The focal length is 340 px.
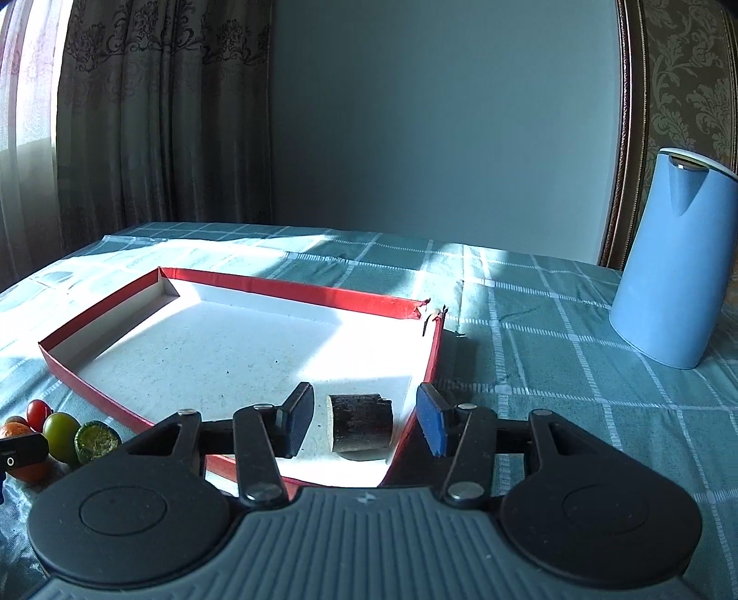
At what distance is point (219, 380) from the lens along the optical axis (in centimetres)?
24.6

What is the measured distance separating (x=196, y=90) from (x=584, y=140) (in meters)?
1.184

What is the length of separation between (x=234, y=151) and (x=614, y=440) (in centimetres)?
133.4

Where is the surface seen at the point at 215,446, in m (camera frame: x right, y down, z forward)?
(-0.041, 0.038, 0.083)

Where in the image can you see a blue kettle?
[676, 259]

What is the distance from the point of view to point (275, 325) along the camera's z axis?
318 mm

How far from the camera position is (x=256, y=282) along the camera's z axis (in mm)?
333

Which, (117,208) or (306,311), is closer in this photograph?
(306,311)

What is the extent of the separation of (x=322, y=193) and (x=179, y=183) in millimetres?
523

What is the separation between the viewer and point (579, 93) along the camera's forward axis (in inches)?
27.15

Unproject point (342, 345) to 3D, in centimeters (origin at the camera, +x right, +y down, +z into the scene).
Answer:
(-1.9, 3.1, 29.2)

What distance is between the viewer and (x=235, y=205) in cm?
121.1

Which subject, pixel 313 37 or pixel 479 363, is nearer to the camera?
pixel 479 363

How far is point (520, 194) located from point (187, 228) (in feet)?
2.899

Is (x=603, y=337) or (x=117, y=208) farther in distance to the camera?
(x=117, y=208)

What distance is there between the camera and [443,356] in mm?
287

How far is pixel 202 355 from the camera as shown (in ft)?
0.886

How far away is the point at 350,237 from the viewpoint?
0.580 m
